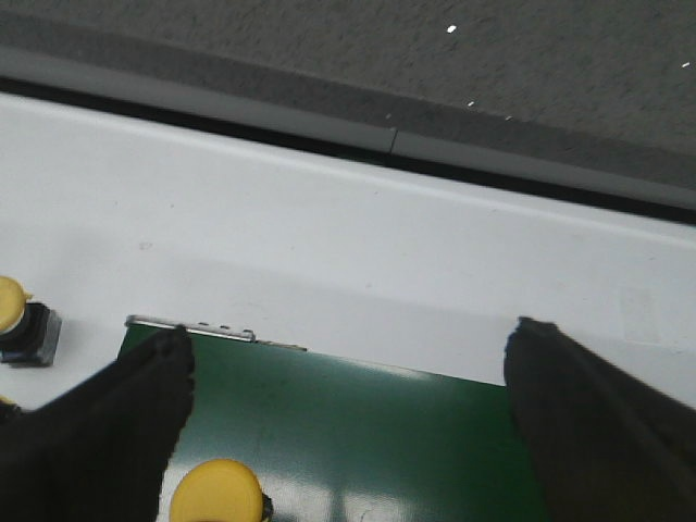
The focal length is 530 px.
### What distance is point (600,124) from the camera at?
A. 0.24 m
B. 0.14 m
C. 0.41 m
C

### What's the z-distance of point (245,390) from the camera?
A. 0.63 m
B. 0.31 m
B

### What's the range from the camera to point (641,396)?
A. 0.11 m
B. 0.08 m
B

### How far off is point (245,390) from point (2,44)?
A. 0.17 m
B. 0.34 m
B

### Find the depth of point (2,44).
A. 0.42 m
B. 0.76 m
A

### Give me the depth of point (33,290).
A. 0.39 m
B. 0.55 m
A

